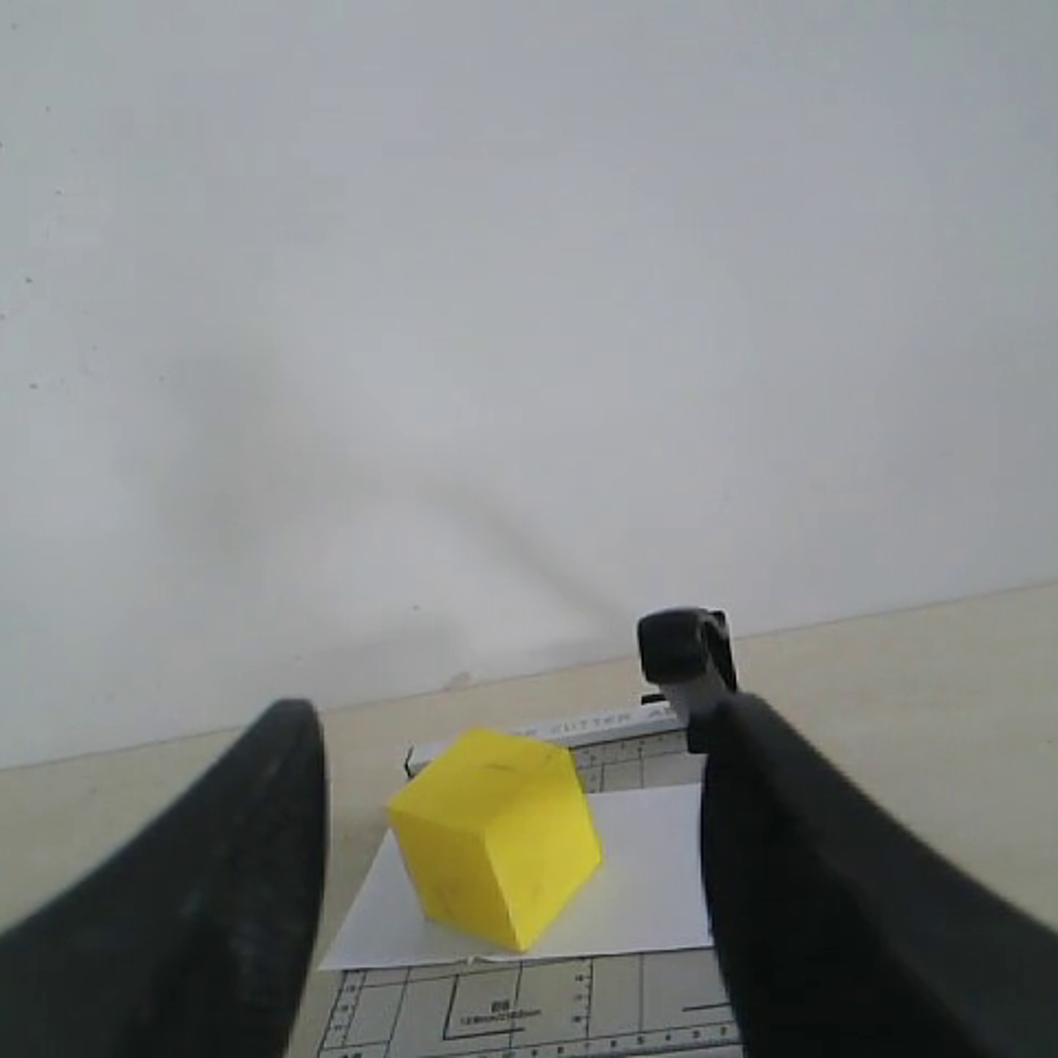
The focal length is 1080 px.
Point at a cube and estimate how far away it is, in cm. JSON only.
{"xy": [494, 832], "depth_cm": 44.4}
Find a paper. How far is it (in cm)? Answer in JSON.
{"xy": [642, 904], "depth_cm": 46.6}
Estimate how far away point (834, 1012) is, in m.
0.080
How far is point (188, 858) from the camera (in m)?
0.083
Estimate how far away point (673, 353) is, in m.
0.669
